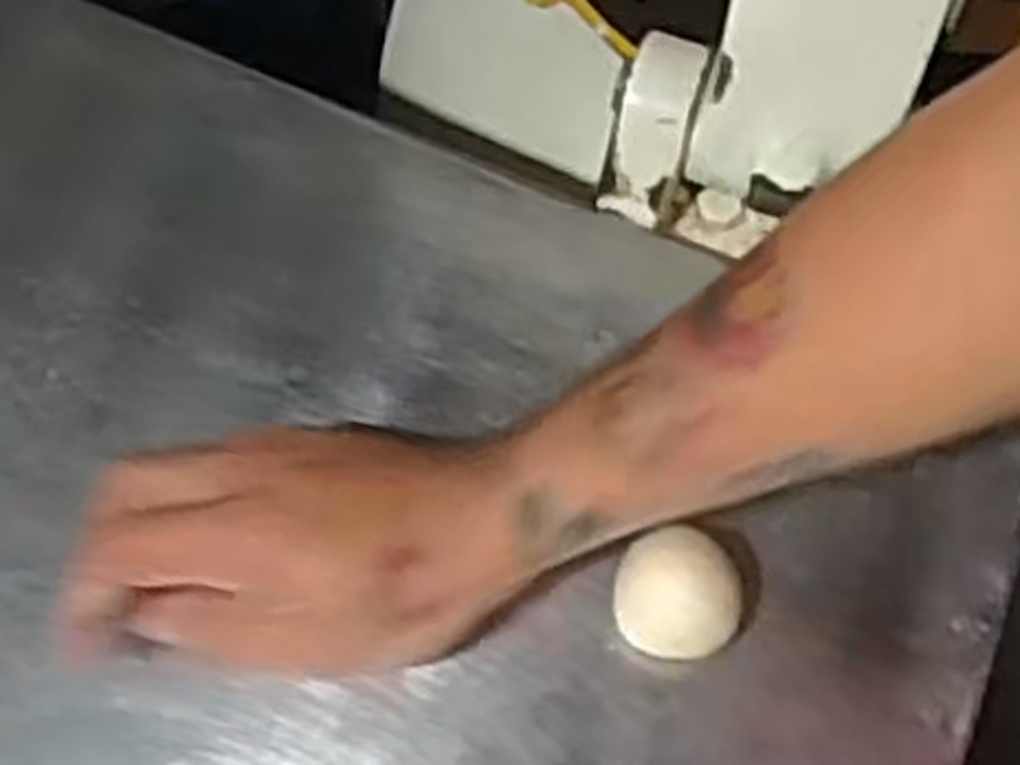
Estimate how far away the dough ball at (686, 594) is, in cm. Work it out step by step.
Endpoints: (679, 525), (679, 663)
Physical size ≈ 4.7 cm
Size in the image = 663 − 525 = 138 px
Focal length ≈ 1530 px
Depth = focal length × physical size ÷ size in the image = 1530 × 4.7 ÷ 138 = 52.1 cm
